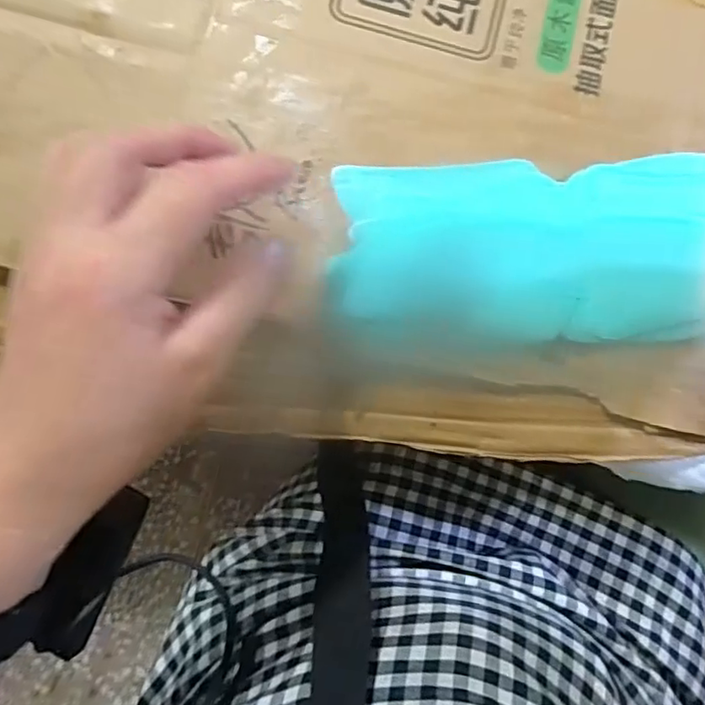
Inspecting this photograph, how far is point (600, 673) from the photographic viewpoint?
35.0cm

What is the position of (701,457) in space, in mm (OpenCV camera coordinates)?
(191, 57, 302)

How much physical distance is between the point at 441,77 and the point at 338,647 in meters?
0.306

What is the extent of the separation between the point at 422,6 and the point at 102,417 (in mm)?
250

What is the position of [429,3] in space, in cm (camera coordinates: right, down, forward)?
(4.2, -18.6, 29.4)

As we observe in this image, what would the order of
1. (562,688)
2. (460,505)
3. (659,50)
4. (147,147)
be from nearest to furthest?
(147,147) → (659,50) → (562,688) → (460,505)

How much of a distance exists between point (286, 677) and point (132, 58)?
335 mm

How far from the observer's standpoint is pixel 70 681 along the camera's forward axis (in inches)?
40.59

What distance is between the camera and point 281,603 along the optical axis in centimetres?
39.8

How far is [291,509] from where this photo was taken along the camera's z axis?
1.469ft

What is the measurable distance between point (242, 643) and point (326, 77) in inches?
13.10

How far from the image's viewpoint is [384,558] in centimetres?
40.5

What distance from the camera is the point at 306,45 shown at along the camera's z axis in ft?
0.970

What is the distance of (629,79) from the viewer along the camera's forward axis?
0.290 m

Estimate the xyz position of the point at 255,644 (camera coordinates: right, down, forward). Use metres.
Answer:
(-0.054, 0.173, 0.383)

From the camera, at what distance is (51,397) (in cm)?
20.9

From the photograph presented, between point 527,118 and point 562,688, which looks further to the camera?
point 562,688

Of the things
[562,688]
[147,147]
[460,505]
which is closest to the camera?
[147,147]

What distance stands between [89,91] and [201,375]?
0.172 meters

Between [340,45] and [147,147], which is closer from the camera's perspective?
[147,147]

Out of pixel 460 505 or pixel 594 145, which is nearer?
pixel 594 145

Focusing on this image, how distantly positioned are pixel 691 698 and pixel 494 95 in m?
0.423

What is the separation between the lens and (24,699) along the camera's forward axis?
3.322 ft
